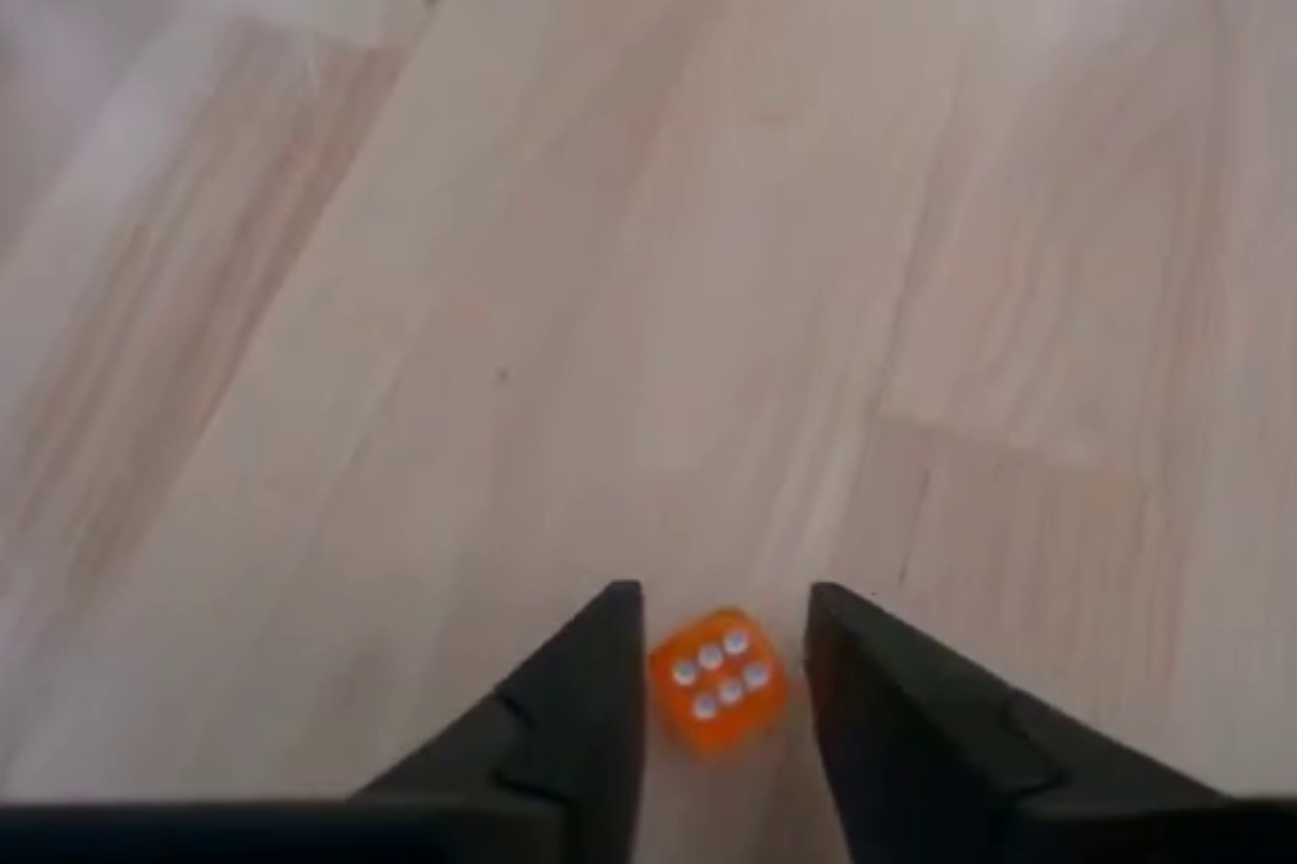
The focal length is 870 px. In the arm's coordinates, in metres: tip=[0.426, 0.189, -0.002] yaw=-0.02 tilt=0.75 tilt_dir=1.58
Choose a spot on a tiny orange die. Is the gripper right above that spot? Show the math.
Tiny orange die: at (713, 668)
Spot straight below the gripper: (738, 626)
Offset right in the image: about -0.004 m
Offset up in the image: about -0.005 m
Image right, in the arm's axes = (cos(yaw), sin(yaw)) = (cos(-0.02), sin(-0.02)) = (1.000, -0.020)
Image up, in the arm's axes = (-sin(yaw), cos(yaw)) = (0.020, 1.000)
Move = offset right * image right + offset up * image up = -0.004 * (1.000, -0.020) + (-0.005) * (0.020, 1.000) = (-0.004, -0.005) m
New position = tip + move = (0.426, 0.189) + (-0.004, -0.005) = (0.422, 0.184) m
Distance to move = sqrt((-0.004)^2 + (-0.005)^2) = 0.006 m
Lined up (within 0.02 m)? 0.006 < 0.02, so yes
